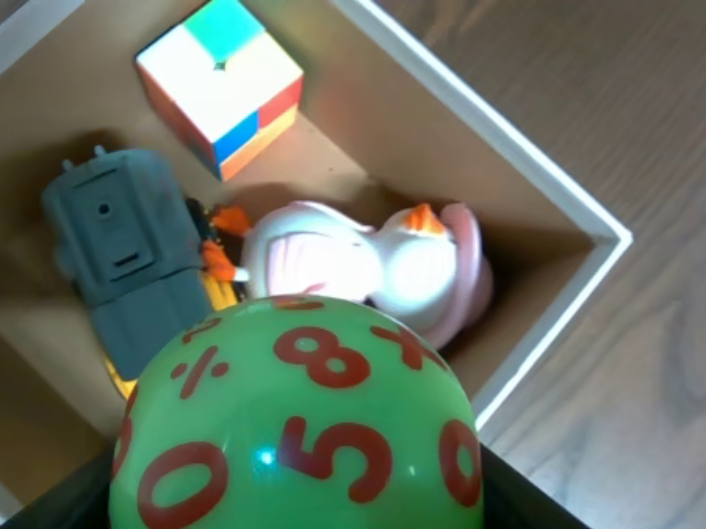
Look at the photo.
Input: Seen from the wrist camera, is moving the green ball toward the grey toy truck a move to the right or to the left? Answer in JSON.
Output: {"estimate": "left"}
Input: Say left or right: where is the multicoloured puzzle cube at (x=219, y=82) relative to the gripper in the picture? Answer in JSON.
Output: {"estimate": "left"}
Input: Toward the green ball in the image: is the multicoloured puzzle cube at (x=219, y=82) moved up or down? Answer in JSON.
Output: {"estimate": "down"}
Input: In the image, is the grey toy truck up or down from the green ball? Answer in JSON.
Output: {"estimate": "up"}
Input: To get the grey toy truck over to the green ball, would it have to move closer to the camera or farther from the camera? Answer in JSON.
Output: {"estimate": "closer"}
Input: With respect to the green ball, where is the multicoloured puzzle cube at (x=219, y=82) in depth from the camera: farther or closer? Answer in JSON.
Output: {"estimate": "farther"}
